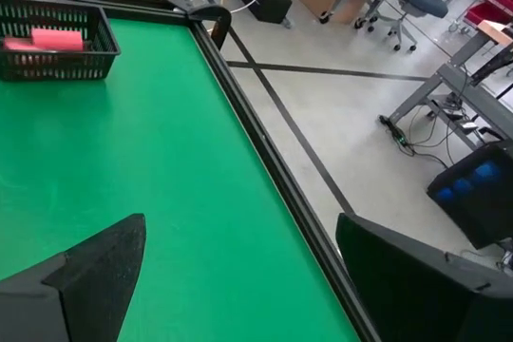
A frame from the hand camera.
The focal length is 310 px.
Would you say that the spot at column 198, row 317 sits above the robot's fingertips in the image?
no

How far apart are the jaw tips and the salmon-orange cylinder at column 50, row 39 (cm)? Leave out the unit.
40.7

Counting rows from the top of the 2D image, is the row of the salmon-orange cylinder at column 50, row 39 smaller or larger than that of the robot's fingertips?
smaller

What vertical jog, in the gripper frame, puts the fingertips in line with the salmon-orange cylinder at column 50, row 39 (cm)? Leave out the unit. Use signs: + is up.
7.8

